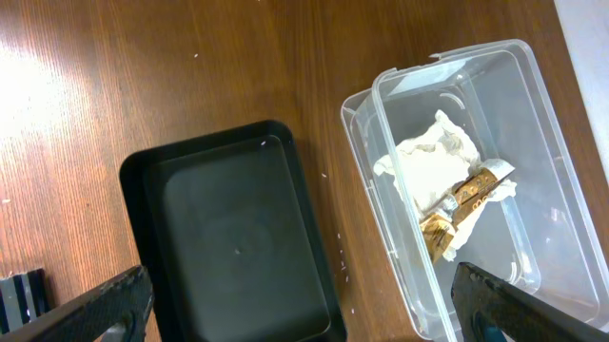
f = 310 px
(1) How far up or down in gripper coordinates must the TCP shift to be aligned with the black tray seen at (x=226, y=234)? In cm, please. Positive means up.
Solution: -15.4
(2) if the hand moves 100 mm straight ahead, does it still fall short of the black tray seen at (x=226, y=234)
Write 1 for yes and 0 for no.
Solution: 1
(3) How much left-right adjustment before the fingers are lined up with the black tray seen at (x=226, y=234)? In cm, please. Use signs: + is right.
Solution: -9.3
